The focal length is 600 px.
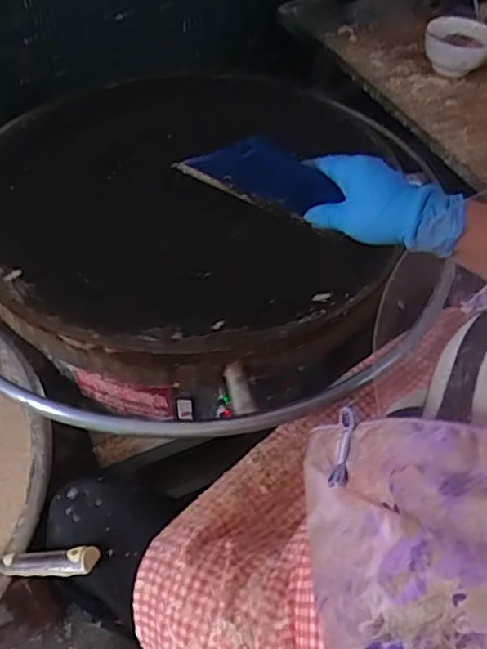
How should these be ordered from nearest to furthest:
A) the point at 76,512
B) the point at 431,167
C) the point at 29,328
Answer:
the point at 76,512 → the point at 29,328 → the point at 431,167

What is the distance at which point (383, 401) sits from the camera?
715 mm

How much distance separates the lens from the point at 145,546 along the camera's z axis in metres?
0.56

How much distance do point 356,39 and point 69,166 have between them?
0.58m

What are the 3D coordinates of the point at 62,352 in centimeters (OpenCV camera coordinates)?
(-20.7, 3.2, 67.9)

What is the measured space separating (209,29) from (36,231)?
2.238ft

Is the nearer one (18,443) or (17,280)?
(17,280)

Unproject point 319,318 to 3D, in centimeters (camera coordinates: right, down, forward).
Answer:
(8.2, -0.6, 65.2)

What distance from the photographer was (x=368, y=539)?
0.28m

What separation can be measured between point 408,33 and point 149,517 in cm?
93.3

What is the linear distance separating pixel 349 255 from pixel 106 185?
1.081 feet

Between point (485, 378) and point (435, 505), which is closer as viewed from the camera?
point (435, 505)

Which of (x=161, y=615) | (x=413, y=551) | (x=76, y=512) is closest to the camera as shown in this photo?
(x=413, y=551)

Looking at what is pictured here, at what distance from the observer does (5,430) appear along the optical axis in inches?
31.76

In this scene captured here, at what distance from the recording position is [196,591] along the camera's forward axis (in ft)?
1.71

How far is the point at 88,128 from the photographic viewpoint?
81.0cm

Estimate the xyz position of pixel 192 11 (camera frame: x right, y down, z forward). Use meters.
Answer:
(-0.096, -0.586, 1.149)

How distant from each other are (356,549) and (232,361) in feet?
1.21

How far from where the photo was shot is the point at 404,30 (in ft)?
3.53

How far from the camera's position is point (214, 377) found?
2.176 feet

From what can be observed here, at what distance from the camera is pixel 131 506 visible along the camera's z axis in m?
0.60

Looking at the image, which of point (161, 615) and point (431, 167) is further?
point (431, 167)

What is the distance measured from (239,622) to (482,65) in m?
0.93
